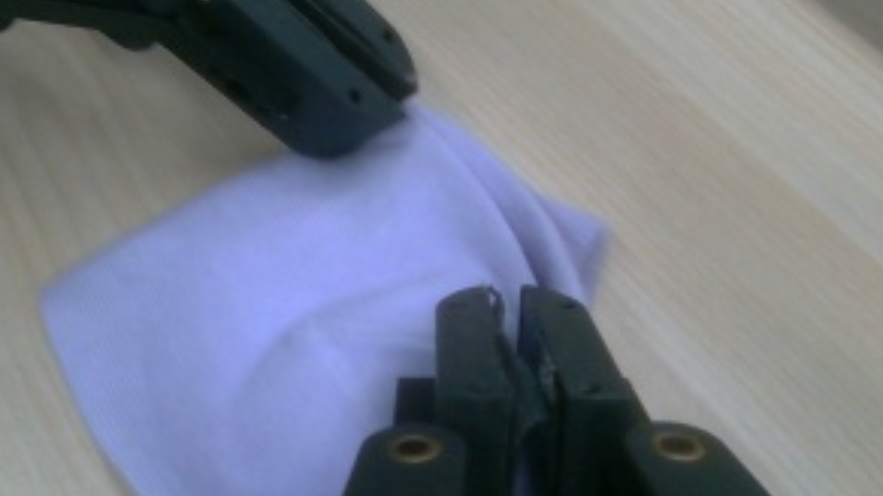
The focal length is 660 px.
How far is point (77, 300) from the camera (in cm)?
12.8
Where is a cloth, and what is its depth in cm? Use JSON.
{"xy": [243, 325], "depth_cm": 11.3}
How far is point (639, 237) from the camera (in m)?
0.140
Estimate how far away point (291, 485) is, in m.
0.096
